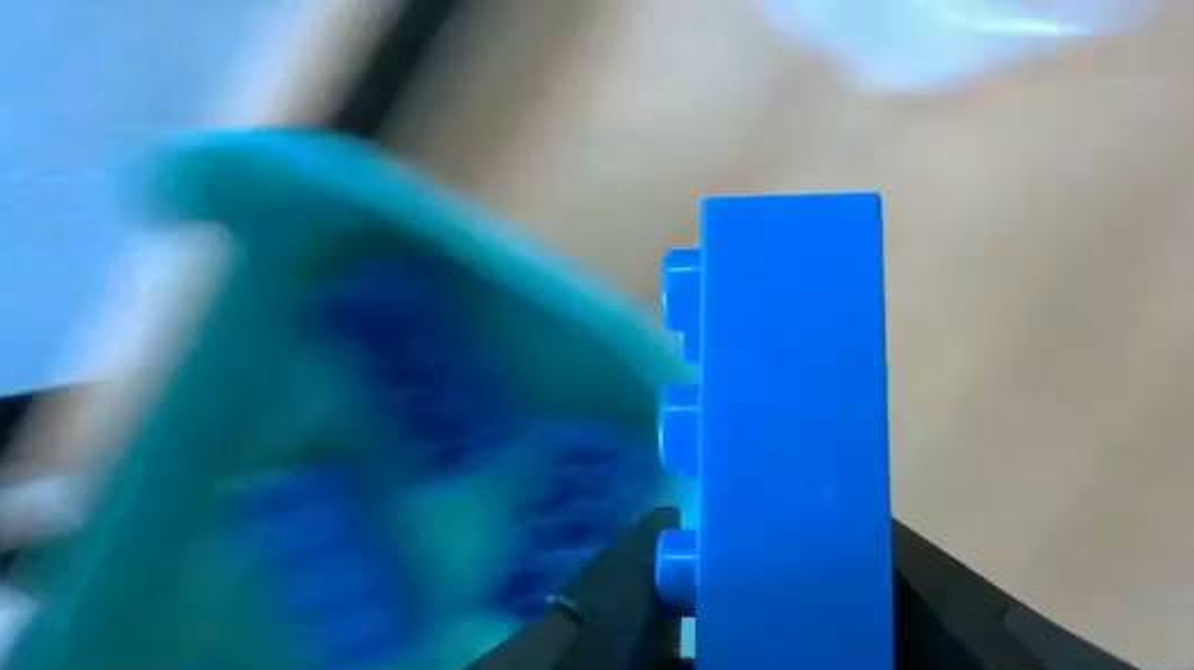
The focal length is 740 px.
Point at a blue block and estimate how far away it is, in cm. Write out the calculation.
Location: (790, 437)
Edge pixels: (700, 510), (887, 508)
Apparent size = √((887 - 700)² + (510 - 508)²) = 187 px
True size ≈ 1.9 cm
Depth = focal length × true size / apparent size = 740 × 1.9 / 187 = 7.5 cm
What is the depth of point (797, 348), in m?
0.08
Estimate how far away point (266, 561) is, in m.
0.23
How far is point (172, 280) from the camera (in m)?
0.22
